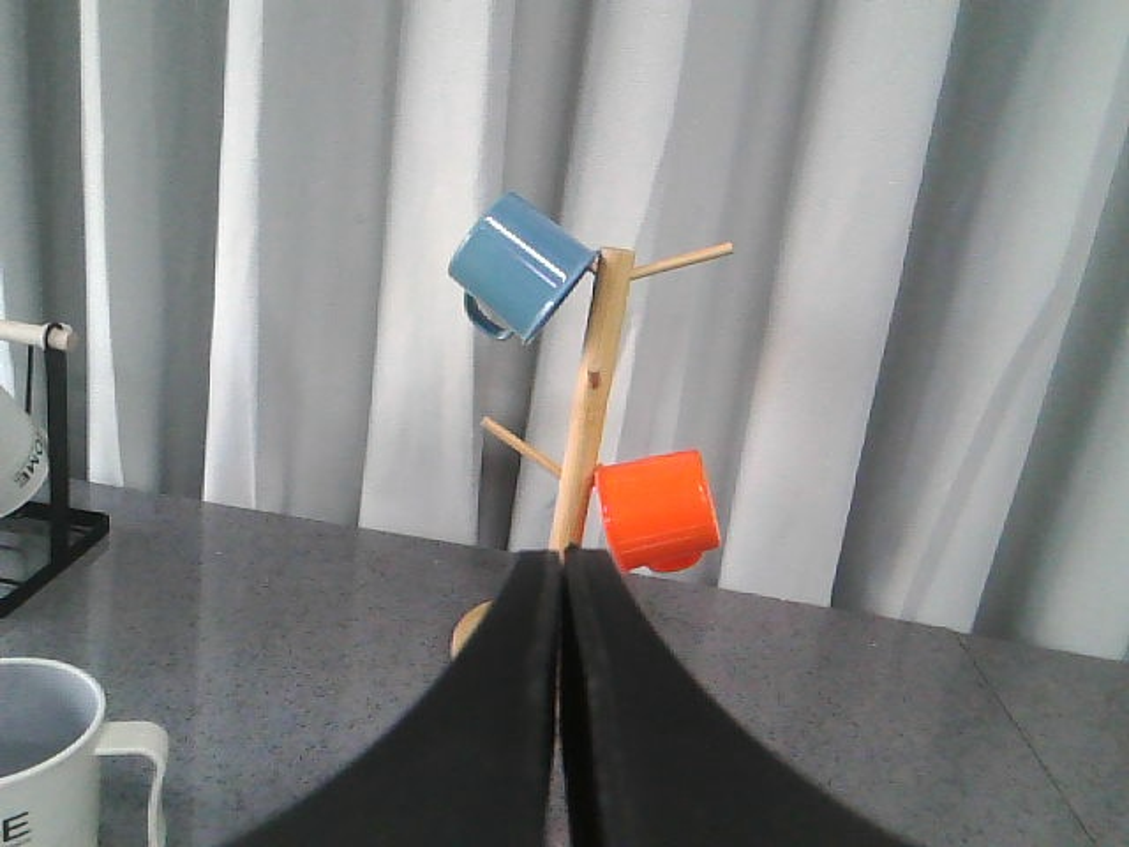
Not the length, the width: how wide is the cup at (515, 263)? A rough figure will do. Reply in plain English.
The cup at (515, 263) is approximately 7 cm in width.
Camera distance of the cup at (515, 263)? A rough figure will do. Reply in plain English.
The estimated depth of the cup at (515, 263) from the camera is 51 cm.
